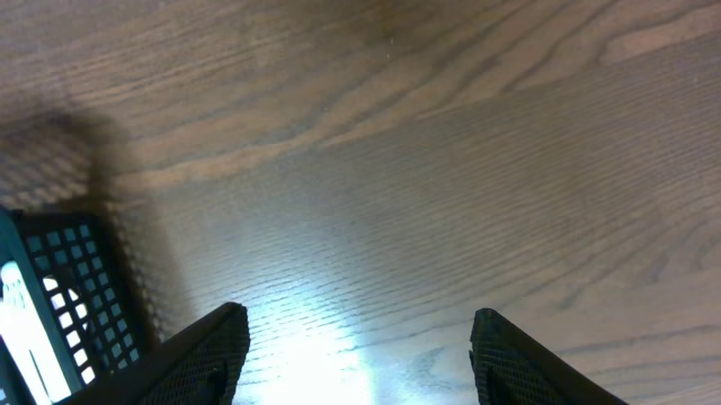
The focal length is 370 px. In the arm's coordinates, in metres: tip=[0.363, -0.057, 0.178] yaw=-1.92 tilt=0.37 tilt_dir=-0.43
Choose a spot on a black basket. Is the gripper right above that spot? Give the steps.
Black basket: pixel (56, 243)
Spot straight below the gripper: (351, 230)
Offset right in the image: about -0.185 m
Offset up in the image: about 0.000 m
Image right, in the arm's axes = (cos(yaw), sin(yaw)) = (cos(-1.92), sin(-1.92)) = (-0.342, -0.940)
Image up, in the arm's axes = (-sin(yaw), cos(yaw)) = (0.940, -0.342)
Move = offset right * image right + offset up * image up = -0.185 * (-0.342, -0.940) + 0.000 * (0.940, -0.342) = (0.063, 0.174) m
Target = tip + move = (0.363, -0.057) + (0.063, 0.174) = (0.426, 0.117) m
Length of the move = sqrt(0.063^2 + 0.174^2) = 0.185 m
Lined up (within 0.02 m)? 0.185 >= 0.02, so no
